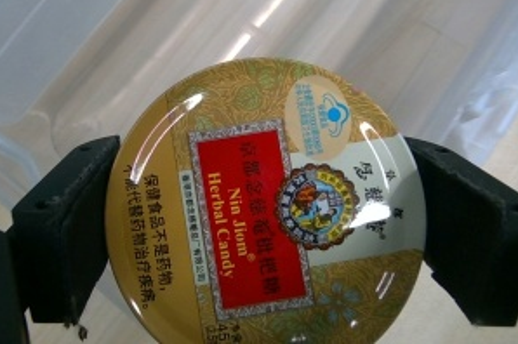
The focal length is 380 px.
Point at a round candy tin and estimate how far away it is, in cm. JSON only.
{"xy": [266, 219], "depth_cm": 7.7}
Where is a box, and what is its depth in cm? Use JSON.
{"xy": [35, 26], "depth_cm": 26.7}
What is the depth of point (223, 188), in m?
0.077
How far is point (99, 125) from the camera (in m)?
0.248
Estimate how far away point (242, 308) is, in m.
0.075
